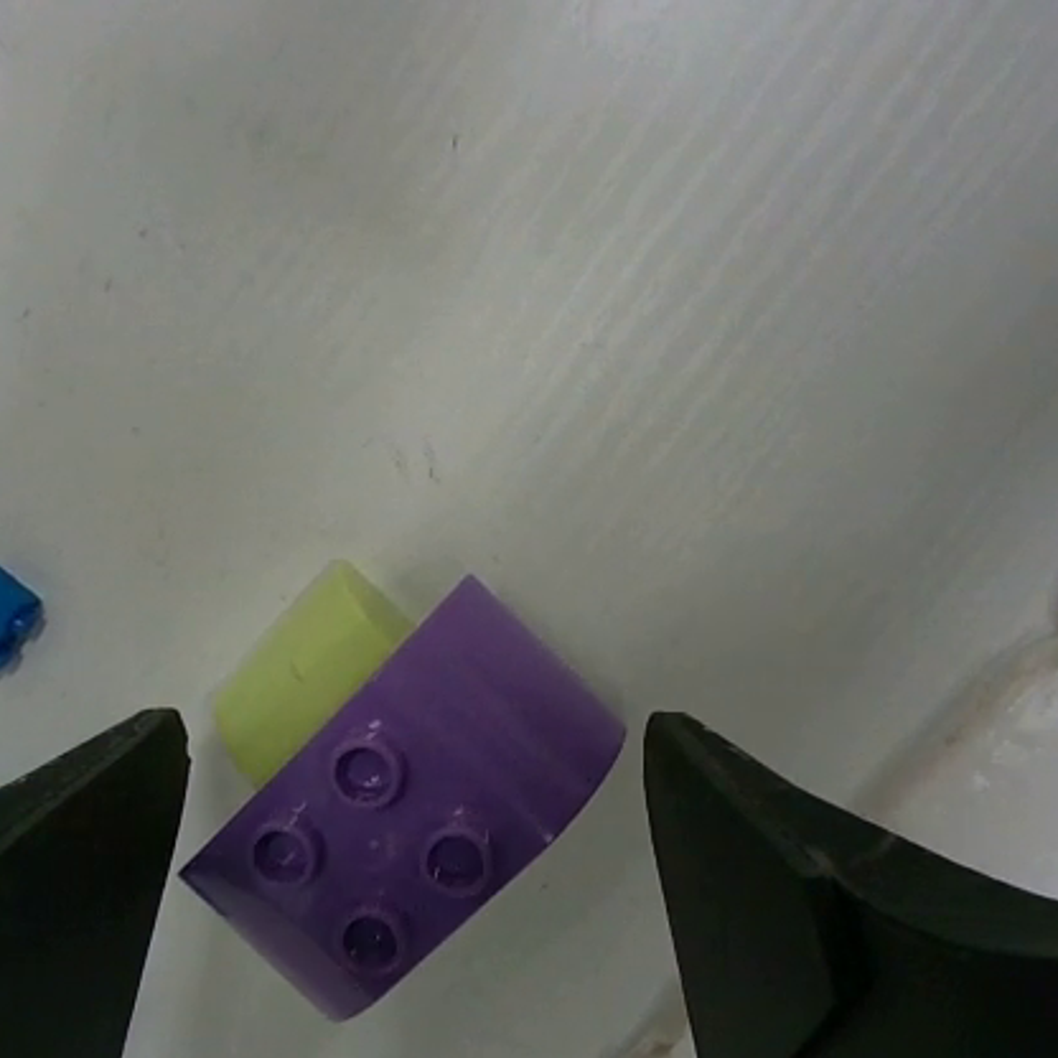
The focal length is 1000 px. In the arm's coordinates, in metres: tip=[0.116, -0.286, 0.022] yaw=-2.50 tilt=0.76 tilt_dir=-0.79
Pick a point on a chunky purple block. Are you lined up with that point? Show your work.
Chunky purple block: at (469, 751)
Where the gripper would land if lowered vertically: (427, 733)
Gap right in the image ≈ 0.009 m
Gap up in the image ≈ 0.003 m
Image right, in the arm's axes = (cos(yaw), sin(yaw)) = (cos(-2.50), sin(-2.50)) = (-0.801, -0.598)
Image up, in the arm's axes = (-sin(yaw), cos(yaw)) = (0.598, -0.801)
Move = gap right × image right + gap up × image up = 0.009 × (-0.801, -0.598) + 0.003 × (0.598, -0.801) = (-0.005, -0.008) m
Goal = tip + move = (0.116, -0.286) + (-0.005, -0.008) = (0.111, -0.294) m
Length of the move = √((-0.005)² + (-0.008)²) = 0.009 m
Lined up (within 0.02 m)? 0.009 < 0.02, so yes
